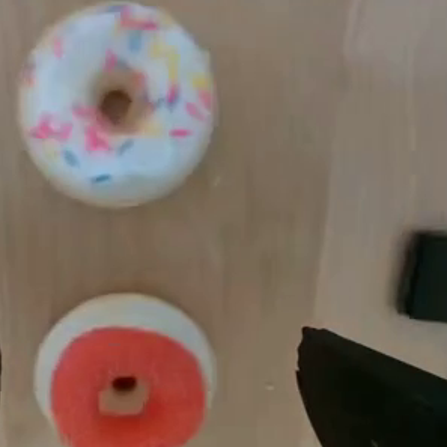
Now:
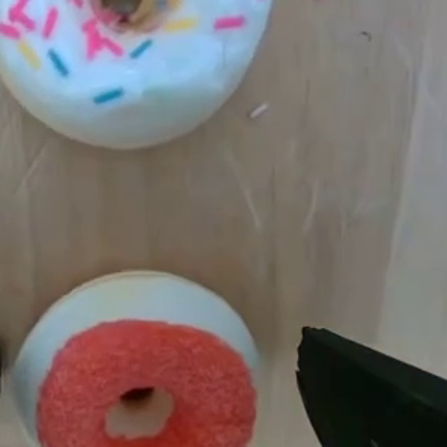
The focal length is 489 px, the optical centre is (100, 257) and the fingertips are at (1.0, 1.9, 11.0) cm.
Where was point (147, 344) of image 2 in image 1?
[124, 341]
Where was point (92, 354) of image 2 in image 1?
[89, 351]
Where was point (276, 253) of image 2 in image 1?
[229, 280]
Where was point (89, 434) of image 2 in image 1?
[88, 410]
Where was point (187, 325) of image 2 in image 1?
[152, 328]
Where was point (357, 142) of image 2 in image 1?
[290, 203]
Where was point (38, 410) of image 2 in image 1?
[51, 392]
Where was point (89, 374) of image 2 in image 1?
[87, 366]
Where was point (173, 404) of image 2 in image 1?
[148, 390]
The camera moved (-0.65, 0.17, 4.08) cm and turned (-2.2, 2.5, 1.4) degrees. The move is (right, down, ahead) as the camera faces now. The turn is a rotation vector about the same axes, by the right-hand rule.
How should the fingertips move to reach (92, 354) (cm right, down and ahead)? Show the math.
Match in image 1: (89, 351)
Lens distortion: small
Without the rotation = (89, 351) rotated by (2.2, -2.5, -1.4) degrees = (70, 332)
Shift in x = 70 - 92 = -22 px
Pixels from centre = 70 - 100 = -30 px
Depth = (focal length × move right - pixels from centre × move ahead) / shift = (489 × (-0.65) - (-30) × 4.08) / (-22) = (-317.85 - (-122.4)) / (-22) = -195.45 / (-22) = 8.9 cm
Right of the camera = (x - centre x) × depth / focal length = (92 - 100) × 8.9 / 489 = -0.1 cm
Down from the camera = (y - centre y) × depth / focal length = (354 - 257) × 8.9 / 489 = 1.8 cm
Offset = (right, down, depth) - fingertips = (-0.1, 1.8, 8.9) - (1.0, 1.9, 11.0) = (-1.1, -0.1, -2.1) cm
Between the fingers? yes
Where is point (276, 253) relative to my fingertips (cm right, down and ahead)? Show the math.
Match in image 1: (229, 280)
Lens distortion: small
Without the rotation = (229, 280) rotated by (2.2, -2.5, -1.4) degrees = (207, 258)
Shift in x = 207 - 276 = -69 px
Pixels from centre = 207 - 100 = 107 px
Depth = (focal length × move right - pixels from centre × move ahead) / shift = (489 × (-0.65) - 107 × 4.08) / (-69) = (-317.85 - 436.56) / (-69) = -754.41 / (-69) = 10.9 cm
Right of the camera = (x - centre x) × depth / focal length = (276 - 100) × 10.9 / 489 = 3.9 cm
Down from the camera = (y - centre y) × depth / focal length = (253 - 257) × 10.9 / 489 = -0.1 cm
Offset = (right, down, depth) - fingertips = (3.9, -0.1, 10.9) - (1.0, 1.9, 11.0) = (2.9, -2.0, -0.1) cm
Between the fingers? no
